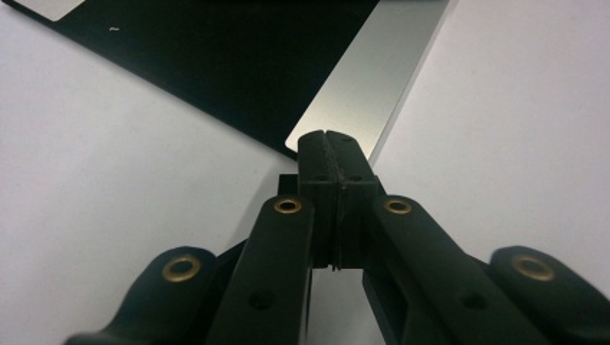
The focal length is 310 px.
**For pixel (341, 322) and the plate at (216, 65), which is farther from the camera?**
the plate at (216, 65)

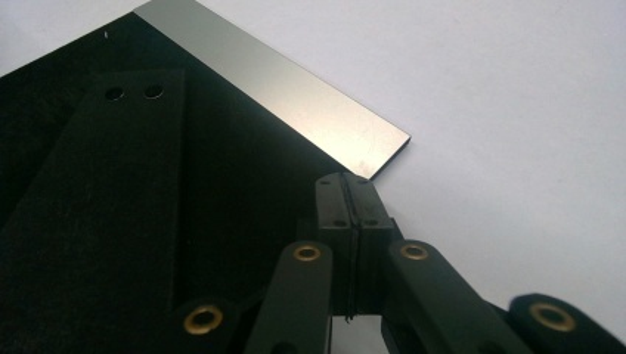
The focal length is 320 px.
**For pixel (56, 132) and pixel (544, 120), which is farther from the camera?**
pixel (544, 120)

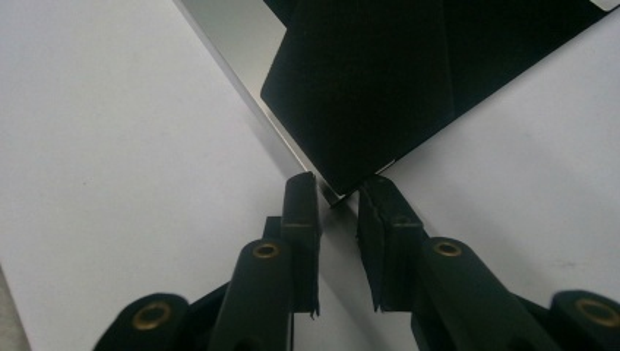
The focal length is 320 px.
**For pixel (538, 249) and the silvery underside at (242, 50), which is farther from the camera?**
the silvery underside at (242, 50)

